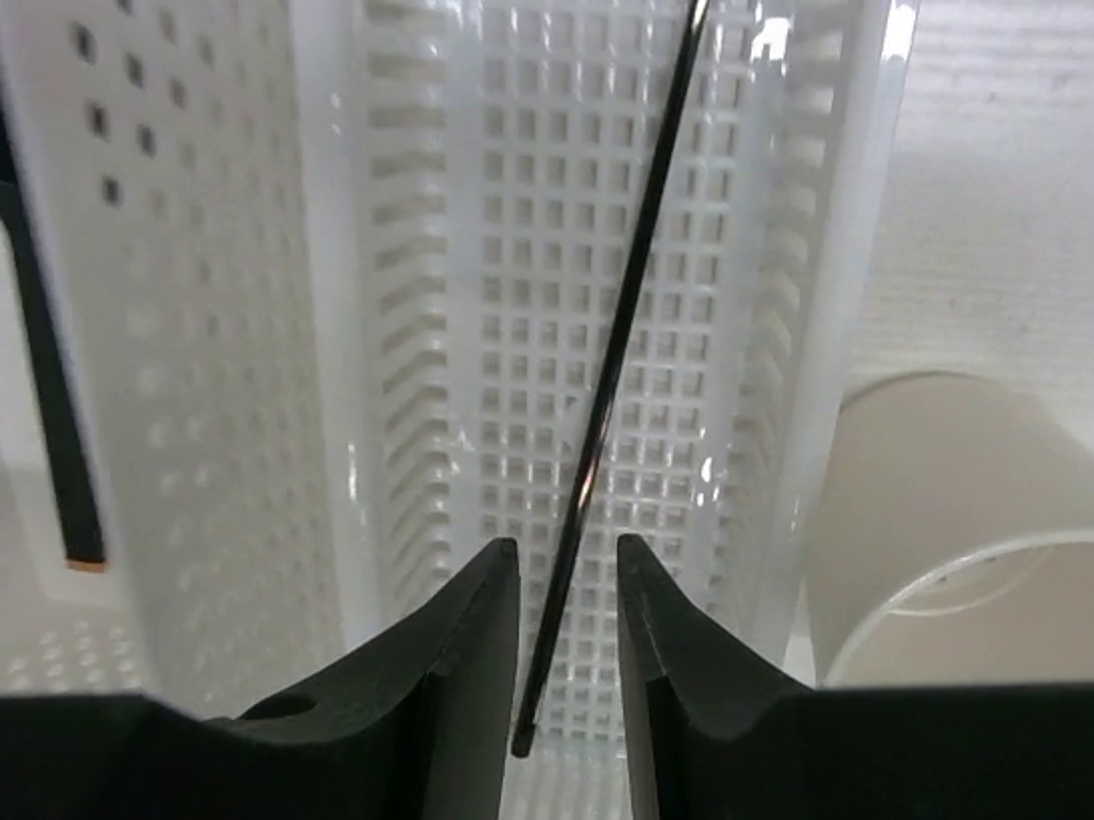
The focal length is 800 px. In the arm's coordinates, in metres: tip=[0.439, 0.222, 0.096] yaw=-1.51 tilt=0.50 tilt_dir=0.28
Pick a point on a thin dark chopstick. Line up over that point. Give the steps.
Thin dark chopstick: at (634, 279)
Spot straight below the gripper: (602, 438)
Gap right in the picture ≈ 0.008 m
Gap up in the picture ≈ 0.041 m
Picture right, in the arm's axes = (cos(yaw), sin(yaw)) = (cos(-1.51), sin(-1.51)) = (0.061, -0.998)
Picture up, in the arm's axes = (-sin(yaw), cos(yaw)) = (0.998, 0.061)
Move = gap right × picture right + gap up × picture up = 0.008 × (0.061, -0.998) + 0.041 × (0.998, 0.061) = (0.041, -0.005) m
New position = tip + move = (0.439, 0.222) + (0.041, -0.005) = (0.480, 0.217) m
Distance to move = √(0.041² + (-0.005)²) = 0.041 m
Lined up already (within 0.02 m)? 0.041 ≥ 0.02, so no
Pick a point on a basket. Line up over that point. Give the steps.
Basket: at (335, 193)
Spot straight below the gripper: (602, 438)
Gap right in the picture ≈ -0.049 m
Gap up in the picture ≈ 0.063 m
Picture right, in the arm's axes = (cos(yaw), sin(yaw)) = (cos(-1.51), sin(-1.51)) = (0.061, -0.998)
Picture up, in the arm's axes = (-sin(yaw), cos(yaw)) = (0.998, 0.061)
Move = gap right × picture right + gap up × picture up = -0.049 × (0.061, -0.998) + 0.063 × (0.998, 0.061) = (0.060, 0.053) m
New position = tip + move = (0.439, 0.222) + (0.060, 0.053) = (0.499, 0.275) m
Distance to move = √(0.060² + 0.053²) = 0.080 m
Lined up already (within 0.02 m)? 0.080 ≥ 0.02, so no
